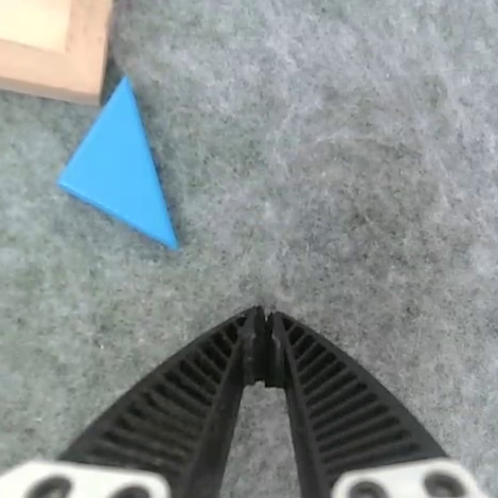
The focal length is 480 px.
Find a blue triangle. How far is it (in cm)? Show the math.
Location: (111, 175)
Edges: (64, 188), (153, 162)
Apparent span = √((153 - 64)² + (188 - 162)²) = 93 px
Physical span ≈ 2.4 cm
Distance from the camera = focal length · physical span / apparent span = 480 · 2.4 / 93 = 12.4 cm
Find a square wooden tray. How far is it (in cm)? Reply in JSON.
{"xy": [27, 42], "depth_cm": 12.7}
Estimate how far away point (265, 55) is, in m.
0.158
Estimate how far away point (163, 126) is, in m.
0.144
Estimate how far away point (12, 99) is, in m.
0.131
